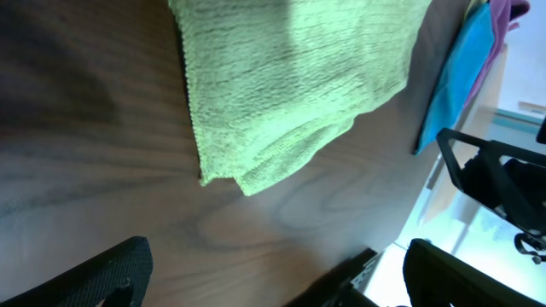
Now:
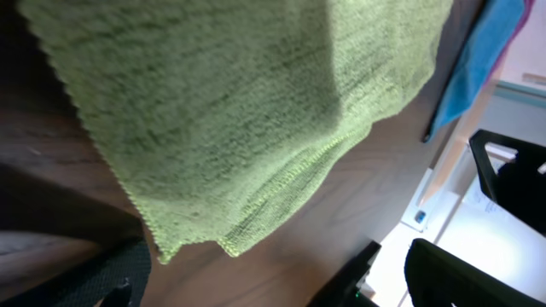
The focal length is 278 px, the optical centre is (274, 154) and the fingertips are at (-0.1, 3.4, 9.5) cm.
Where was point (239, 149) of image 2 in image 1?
[255, 103]
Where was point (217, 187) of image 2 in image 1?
[242, 123]
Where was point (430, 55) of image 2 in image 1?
[401, 70]
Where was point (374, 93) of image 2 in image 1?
[346, 87]
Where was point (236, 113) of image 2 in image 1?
[255, 82]
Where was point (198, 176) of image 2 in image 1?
[233, 113]
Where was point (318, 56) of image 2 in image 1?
[303, 56]
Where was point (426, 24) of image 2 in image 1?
[390, 44]
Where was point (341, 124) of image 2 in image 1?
[321, 104]
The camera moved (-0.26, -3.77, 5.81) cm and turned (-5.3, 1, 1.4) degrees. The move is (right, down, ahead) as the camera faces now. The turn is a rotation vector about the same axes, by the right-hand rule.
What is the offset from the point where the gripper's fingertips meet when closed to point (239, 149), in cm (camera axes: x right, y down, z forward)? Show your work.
Same point in image 1: (255, 103)
Lens distortion: small
Corrected for the turn = (255, 103) rotated by (5.3, -1, -1.4) degrees = (248, 76)
Disparity in y = 76 - 149 = -73 px
Pixels from centre = 76 - 154 = -78 px
Depth = (focal length * move down - pixels from centre * move ahead) / disparity = (278 * (-3.77) - (-78) * 5.81) / (-73) = (-1048.06 - (-453.18)) / (-73) = -594.88 / (-73) = 8.1 cm
Right of the camera = (x - centre x) * depth / focal length = (239 - 274) * 8.1 / 278 = -1.0 cm
Down from the camera = (y - centre y) * depth / focal length = (149 - 154) * 8.1 / 278 = -0.1 cm
From the fingertips = (right, down, depth) - fingertips = (-1.0, -0.1, 8.1) - (-0.1, 3.4, 9.5) = (-0.9, -3.5, -1.4) cm
Between the fingers? no
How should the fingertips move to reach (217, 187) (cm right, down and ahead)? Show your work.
Same point in image 1: (242, 123)
Lens distortion: small
Corrected for the turn = (242, 123) rotated by (5.3, -1, -1.4) degrees = (235, 97)
Disparity in y = 97 - 187 = -90 px
Pixels from centre = 97 - 154 = -57 px
Depth = (focal length * move down - pixels from centre * move ahead) / disparity = (278 * (-3.77) - (-57) * 5.81) / (-90) = (-1048.06 - (-331.17)) / (-90) = -716.89 / (-90) = 8.0 cm
Right of the camera = (x - centre x) * depth / focal length = (217 - 274) * 8.0 / 278 = -1.6 cm
Down from the camera = (y - centre y) * depth / focal length = (187 - 154) * 8.0 / 278 = 0.9 cm
From the fingertips = (right, down, depth) - fingertips = (-1.6, 0.9, 8.0) - (-0.1, 3.4, 9.5) = (-1.5, -2.5, -1.5) cm
Between the fingers? no
